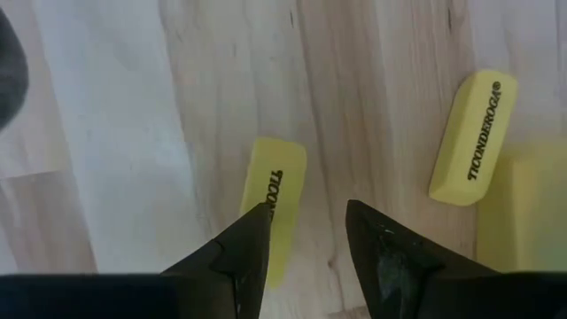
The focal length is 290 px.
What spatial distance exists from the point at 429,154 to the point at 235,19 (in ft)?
0.339

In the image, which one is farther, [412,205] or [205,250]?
[412,205]

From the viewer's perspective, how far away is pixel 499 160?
0.130 m

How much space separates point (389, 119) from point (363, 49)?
3.2 cm

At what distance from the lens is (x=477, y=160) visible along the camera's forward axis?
0.406 ft

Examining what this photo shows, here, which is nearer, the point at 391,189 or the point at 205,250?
the point at 205,250

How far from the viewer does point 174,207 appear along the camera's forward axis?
11.9cm

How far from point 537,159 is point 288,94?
4.57 inches

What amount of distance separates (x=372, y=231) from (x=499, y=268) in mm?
89

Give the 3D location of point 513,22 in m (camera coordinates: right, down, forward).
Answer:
(0.105, -0.065, 0.131)

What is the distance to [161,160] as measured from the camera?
0.117 meters

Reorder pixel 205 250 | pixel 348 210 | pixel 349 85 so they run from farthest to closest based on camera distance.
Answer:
pixel 349 85 > pixel 348 210 > pixel 205 250

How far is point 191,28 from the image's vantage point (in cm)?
11.4

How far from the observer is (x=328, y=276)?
0.427 feet

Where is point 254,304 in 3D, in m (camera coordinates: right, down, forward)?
(-0.008, 0.038, 0.075)

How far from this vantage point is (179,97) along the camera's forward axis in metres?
0.115

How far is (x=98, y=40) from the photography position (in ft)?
0.360

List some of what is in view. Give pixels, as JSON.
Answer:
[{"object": "yellow Ticonderoga eraser", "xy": [273, 206]}]
